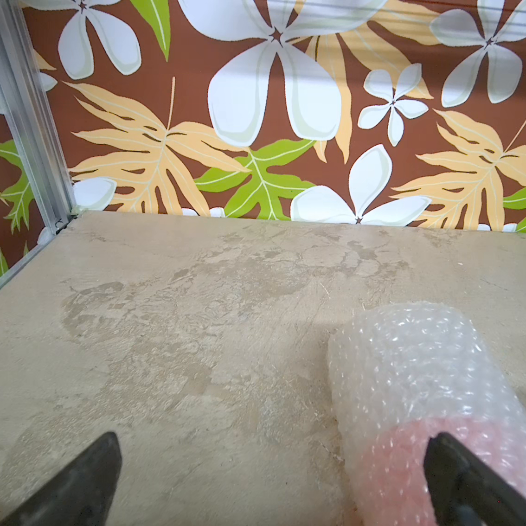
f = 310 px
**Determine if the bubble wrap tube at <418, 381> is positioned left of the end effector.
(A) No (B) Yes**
(A)

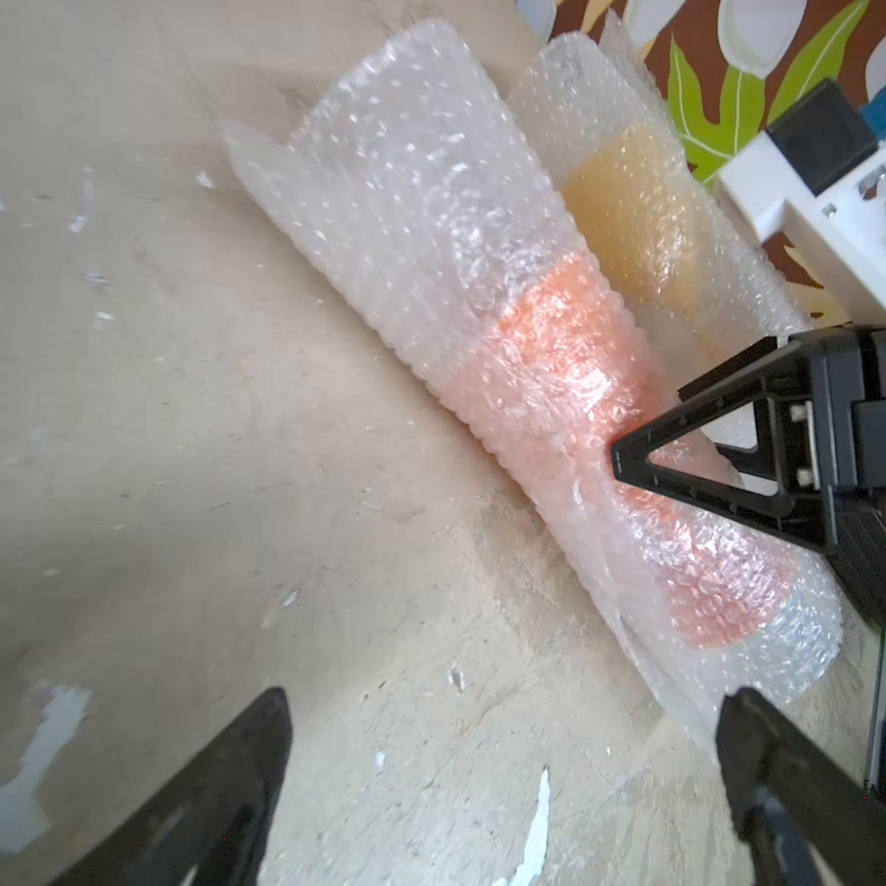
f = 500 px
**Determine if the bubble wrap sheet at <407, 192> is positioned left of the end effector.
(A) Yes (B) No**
(A)

